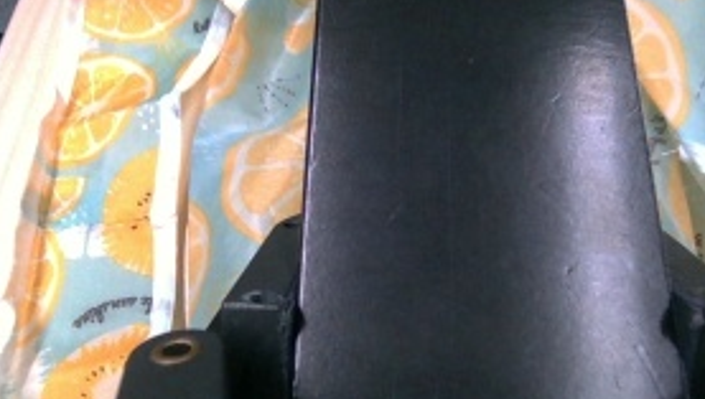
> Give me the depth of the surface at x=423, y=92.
It's about 3.4 in away.
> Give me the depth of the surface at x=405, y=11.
It's about 3.6 in away.
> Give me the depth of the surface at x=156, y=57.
It's about 8.6 in away.
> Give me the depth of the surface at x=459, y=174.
It's about 3.2 in away.
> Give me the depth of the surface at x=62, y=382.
It's about 6.8 in away.
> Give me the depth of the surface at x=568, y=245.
It's about 3.0 in away.
